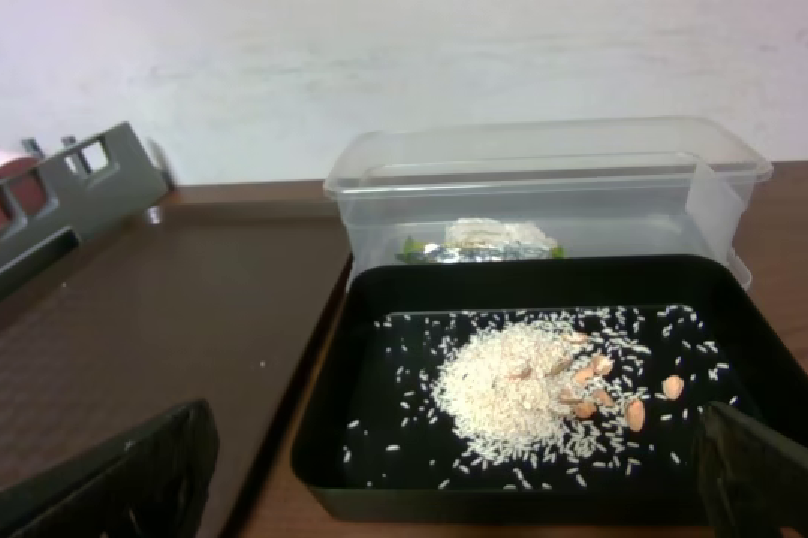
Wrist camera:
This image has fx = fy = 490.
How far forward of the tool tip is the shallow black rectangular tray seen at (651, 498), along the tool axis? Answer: Close to 0.083 meters.
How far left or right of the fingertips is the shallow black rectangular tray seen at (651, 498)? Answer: Looks like 0.091 meters right.
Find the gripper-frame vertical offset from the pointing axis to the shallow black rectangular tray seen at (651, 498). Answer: You'd move 0.114 meters down.
